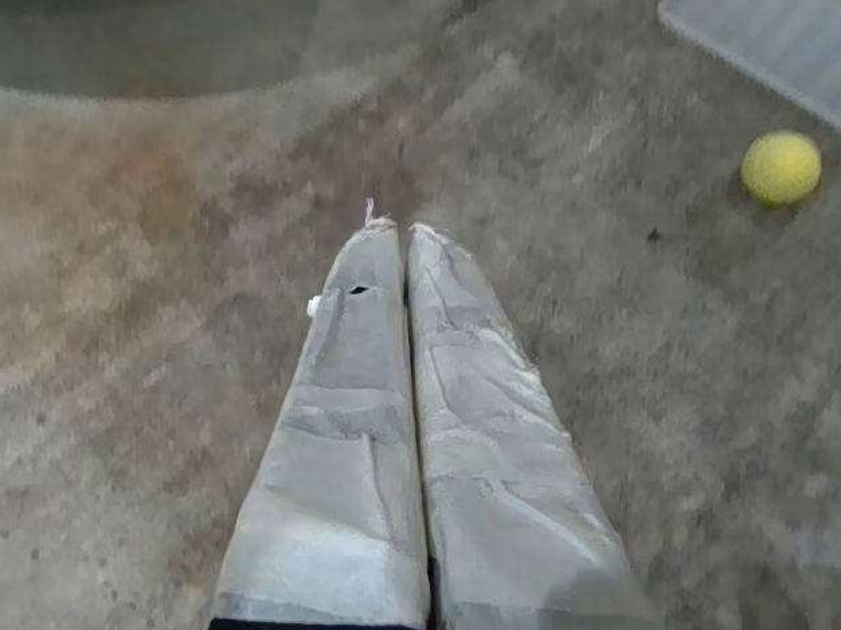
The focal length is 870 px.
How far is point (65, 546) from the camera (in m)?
0.698
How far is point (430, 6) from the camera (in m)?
0.946
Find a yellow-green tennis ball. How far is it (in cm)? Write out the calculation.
Position in the image: (779, 165)
Edge pixels: (781, 132), (781, 204)
Span in pixels = 204 - 132 = 72 px
True span ≈ 6.6 cm
Depth = focal length * true span / span in pixels = 870 * 6.6 / 72 = 79.8 cm
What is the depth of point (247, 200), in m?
0.838
